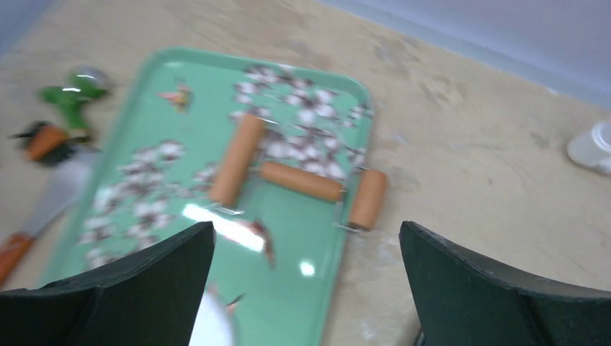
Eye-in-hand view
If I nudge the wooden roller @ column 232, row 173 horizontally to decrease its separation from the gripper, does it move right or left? Right.
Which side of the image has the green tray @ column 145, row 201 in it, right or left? Left.
